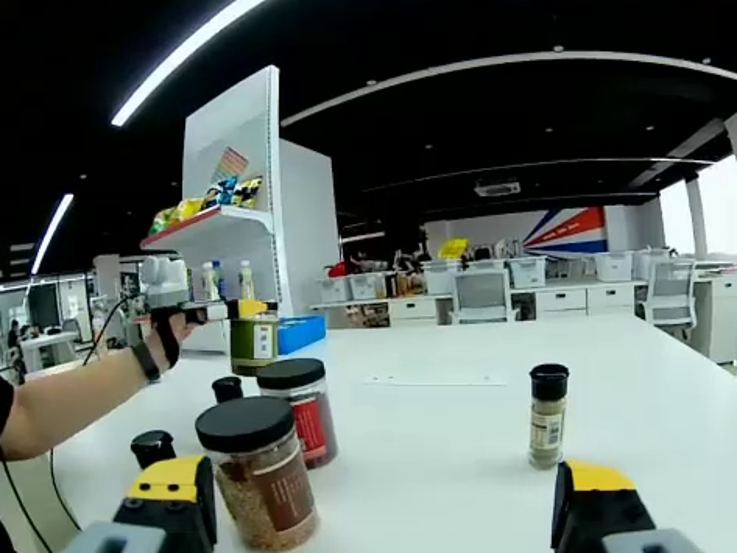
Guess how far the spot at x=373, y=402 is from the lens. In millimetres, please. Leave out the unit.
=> 541
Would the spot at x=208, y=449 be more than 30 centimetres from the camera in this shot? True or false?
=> false
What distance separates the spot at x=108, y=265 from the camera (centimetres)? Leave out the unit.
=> 504.2
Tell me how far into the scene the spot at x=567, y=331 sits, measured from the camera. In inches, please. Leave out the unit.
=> 32.6
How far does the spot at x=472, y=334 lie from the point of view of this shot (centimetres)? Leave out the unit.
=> 98.1
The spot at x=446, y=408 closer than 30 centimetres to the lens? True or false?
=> false
